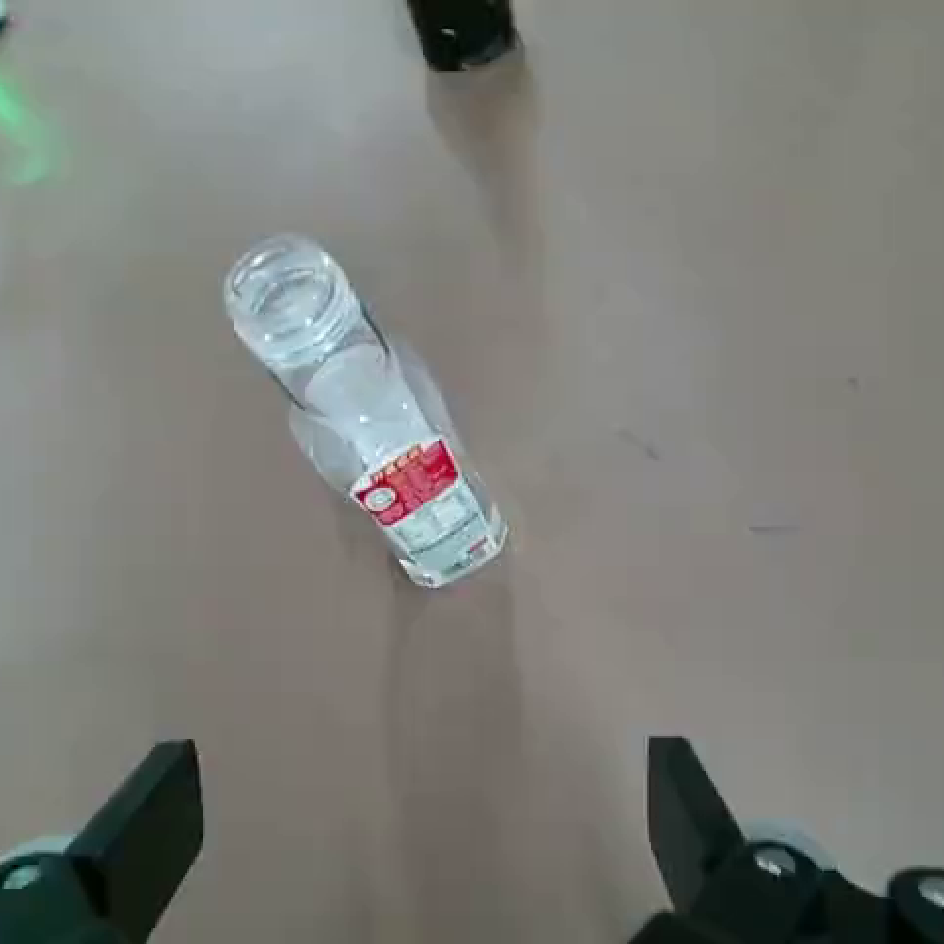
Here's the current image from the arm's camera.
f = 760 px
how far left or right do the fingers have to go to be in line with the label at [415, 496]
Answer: 0.6 inches to the left, more or less.
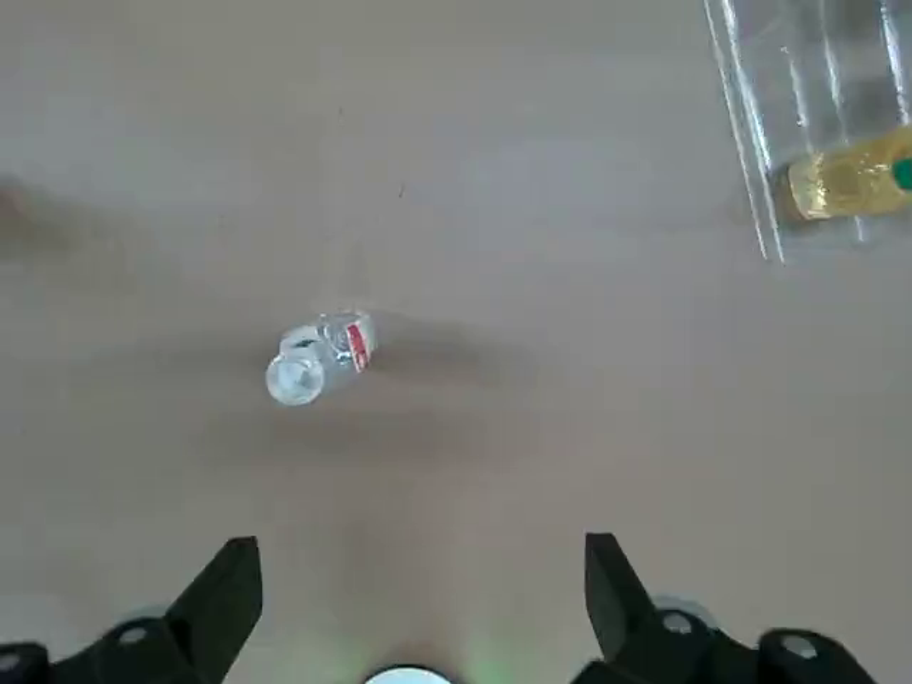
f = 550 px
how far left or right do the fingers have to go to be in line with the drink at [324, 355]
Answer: 3.8 inches to the left, more or less.
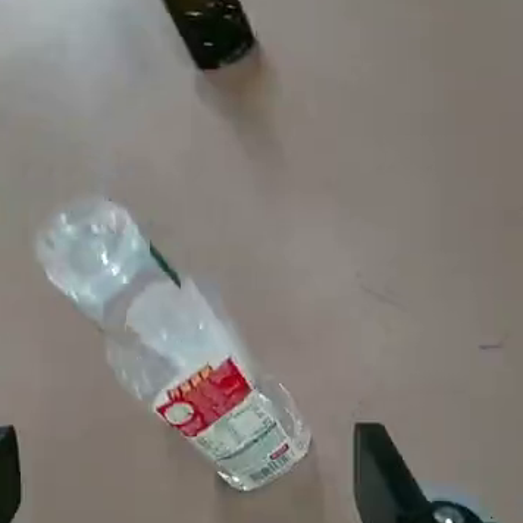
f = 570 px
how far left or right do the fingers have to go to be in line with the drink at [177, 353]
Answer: 0.5 inches to the left, more or less.
